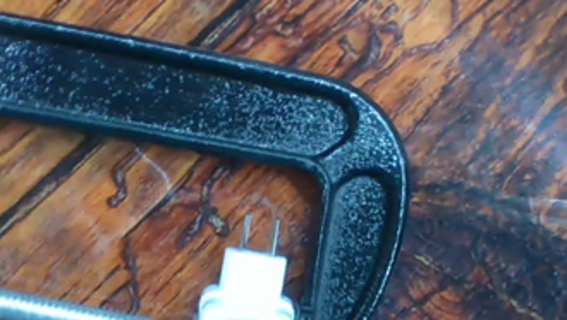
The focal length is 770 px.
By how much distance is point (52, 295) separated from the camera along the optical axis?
0.354 metres

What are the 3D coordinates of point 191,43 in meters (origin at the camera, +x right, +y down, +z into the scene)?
(-0.042, -0.053, 0.356)

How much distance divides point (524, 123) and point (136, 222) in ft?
0.610

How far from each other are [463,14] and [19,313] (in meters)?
0.240

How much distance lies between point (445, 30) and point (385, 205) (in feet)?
0.283

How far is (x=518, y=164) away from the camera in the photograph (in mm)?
364

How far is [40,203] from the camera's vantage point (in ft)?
1.162

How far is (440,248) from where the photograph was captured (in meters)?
0.363

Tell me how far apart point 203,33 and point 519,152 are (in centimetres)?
15.6

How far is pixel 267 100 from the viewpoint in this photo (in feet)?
1.142

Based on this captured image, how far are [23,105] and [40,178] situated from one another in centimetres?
3.5

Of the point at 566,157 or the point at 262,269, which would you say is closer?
the point at 262,269

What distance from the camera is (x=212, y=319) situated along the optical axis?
0.317 metres

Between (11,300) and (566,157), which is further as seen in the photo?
(566,157)

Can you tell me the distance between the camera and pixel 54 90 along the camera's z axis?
0.342 meters

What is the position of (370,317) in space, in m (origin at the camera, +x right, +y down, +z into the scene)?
(0.039, 0.070, 0.345)

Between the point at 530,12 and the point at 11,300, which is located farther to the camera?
the point at 530,12

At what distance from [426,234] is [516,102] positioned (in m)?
0.074

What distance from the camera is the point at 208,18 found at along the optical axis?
1.172 feet

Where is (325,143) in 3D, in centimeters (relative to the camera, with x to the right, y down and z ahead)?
(1.9, -0.7, 35.0)

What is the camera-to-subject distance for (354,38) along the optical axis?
1.183 ft
